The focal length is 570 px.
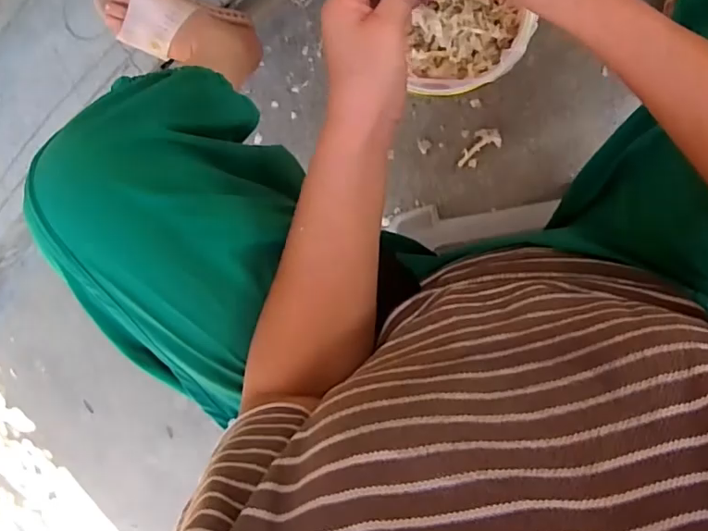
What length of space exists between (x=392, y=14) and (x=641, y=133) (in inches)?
9.14

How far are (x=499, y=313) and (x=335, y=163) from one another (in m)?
0.140

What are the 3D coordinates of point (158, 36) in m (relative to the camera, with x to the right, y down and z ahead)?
(-0.262, -0.284, 0.666)

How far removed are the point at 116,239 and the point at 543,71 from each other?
2.085 ft

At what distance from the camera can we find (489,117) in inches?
31.58

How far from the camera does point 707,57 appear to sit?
0.896 feet

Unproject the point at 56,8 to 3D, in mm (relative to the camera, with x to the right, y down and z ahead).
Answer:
(-502, -390, 770)

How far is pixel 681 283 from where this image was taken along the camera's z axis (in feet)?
1.238

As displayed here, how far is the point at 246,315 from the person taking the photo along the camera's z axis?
0.418m

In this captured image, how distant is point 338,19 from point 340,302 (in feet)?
0.612

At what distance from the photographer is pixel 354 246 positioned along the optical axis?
15.11 inches

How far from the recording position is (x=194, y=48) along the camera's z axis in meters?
0.656

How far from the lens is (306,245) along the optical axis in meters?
0.377

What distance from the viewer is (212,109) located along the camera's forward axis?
19.28 inches

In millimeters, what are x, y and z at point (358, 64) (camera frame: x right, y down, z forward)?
(1, -126, 347)

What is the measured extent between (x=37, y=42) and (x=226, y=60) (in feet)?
1.381

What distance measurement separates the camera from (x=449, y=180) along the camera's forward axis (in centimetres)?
85.9
